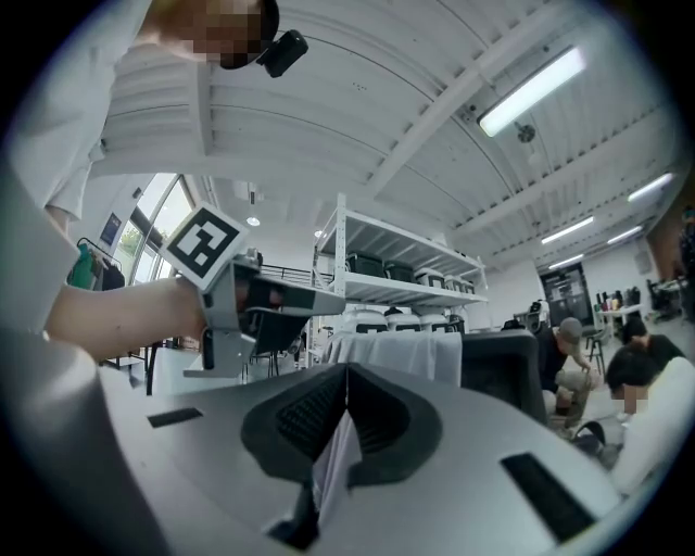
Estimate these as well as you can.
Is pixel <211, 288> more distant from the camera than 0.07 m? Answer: yep
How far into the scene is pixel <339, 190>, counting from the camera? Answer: Approximately 176.6 cm.
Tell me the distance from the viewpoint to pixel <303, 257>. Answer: About 648.5 cm.
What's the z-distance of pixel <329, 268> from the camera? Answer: Maybe 648.4 cm.
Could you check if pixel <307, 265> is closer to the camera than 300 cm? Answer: nope
